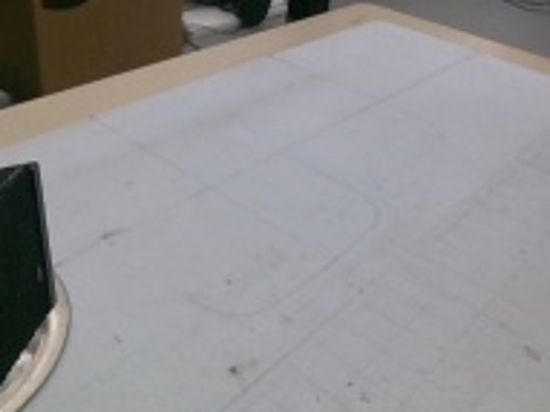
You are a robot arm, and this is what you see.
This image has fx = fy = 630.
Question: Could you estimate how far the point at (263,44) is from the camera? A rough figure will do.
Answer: Roughly 65 centimetres from the viewpoint.

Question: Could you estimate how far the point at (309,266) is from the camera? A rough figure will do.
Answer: Roughly 35 centimetres from the viewpoint.

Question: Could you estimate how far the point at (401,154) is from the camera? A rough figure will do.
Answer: Roughly 47 centimetres from the viewpoint.

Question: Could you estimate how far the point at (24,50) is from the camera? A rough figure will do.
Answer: Roughly 174 centimetres from the viewpoint.

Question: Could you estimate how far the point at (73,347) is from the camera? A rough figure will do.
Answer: Roughly 29 centimetres from the viewpoint.

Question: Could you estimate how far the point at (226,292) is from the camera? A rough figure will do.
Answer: Roughly 33 centimetres from the viewpoint.

